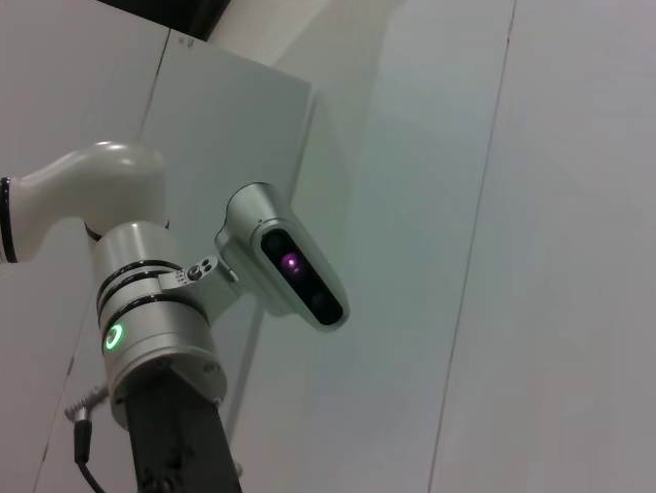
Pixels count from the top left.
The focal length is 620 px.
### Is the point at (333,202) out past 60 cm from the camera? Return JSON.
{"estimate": true}

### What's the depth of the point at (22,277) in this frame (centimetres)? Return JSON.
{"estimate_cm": 129.4}

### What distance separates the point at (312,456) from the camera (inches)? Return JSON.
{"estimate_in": 37.1}

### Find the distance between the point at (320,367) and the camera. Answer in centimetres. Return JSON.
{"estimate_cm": 99.2}

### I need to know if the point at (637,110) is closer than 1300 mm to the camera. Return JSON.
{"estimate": true}

